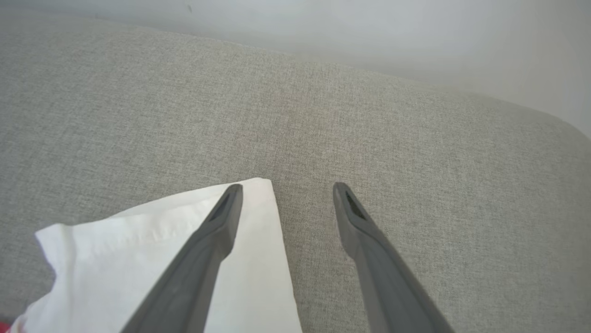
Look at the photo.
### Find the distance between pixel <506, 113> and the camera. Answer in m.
Roughly 0.170 m from the viewpoint.

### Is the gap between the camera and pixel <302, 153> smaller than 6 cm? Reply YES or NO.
NO

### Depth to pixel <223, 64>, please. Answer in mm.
Pixel <223, 64> sits about 165 mm away.

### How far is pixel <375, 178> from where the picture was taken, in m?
It's about 0.141 m away.

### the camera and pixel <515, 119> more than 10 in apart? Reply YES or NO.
NO

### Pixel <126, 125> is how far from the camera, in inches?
Roughly 5.6 in from the viewpoint.

